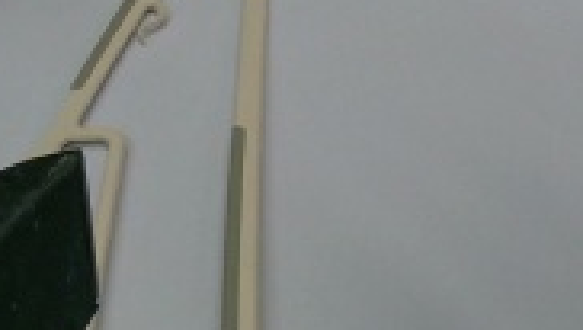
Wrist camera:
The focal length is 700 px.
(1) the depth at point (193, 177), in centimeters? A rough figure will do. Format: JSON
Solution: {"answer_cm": 29}
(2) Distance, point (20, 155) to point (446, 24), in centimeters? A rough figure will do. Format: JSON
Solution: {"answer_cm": 21}
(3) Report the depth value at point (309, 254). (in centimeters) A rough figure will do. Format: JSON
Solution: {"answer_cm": 26}
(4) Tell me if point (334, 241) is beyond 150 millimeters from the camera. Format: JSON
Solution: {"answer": true}
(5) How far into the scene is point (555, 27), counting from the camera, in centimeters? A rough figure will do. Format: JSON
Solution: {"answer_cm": 34}
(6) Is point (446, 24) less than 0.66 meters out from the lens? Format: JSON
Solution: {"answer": true}
